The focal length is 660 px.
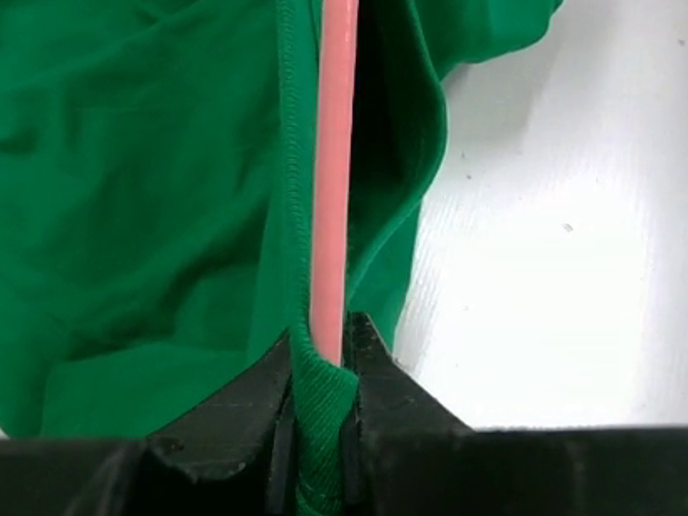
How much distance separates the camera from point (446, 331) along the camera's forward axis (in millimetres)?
330

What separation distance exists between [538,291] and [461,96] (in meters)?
0.12

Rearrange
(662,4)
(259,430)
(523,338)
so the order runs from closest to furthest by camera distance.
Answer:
(259,430) < (523,338) < (662,4)

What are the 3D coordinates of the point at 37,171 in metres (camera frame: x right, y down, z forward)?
(-0.152, -0.043, 0.325)

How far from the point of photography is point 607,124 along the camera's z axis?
0.37 metres

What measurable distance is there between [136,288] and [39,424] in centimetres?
7.4

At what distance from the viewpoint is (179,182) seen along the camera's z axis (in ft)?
1.08

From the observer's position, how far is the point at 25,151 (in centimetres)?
32.8

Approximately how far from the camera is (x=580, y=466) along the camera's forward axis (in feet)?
0.11

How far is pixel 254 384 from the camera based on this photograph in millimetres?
98

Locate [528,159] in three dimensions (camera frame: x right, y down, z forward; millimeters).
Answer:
(103, -55, 362)

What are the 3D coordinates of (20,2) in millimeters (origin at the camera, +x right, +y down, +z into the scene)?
(-170, -135, 344)

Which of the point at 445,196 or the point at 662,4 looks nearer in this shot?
the point at 445,196

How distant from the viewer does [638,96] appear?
0.38 m

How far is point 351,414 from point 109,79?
30.2 cm

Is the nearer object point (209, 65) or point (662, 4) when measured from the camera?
point (209, 65)

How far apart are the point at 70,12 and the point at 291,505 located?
0.34 meters

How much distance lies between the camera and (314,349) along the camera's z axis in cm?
10.5

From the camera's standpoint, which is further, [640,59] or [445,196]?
[640,59]

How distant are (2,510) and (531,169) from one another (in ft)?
1.17

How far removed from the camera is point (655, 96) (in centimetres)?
38.1

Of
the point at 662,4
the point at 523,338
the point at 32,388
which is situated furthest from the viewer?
the point at 662,4

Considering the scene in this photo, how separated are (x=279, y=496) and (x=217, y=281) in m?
0.25
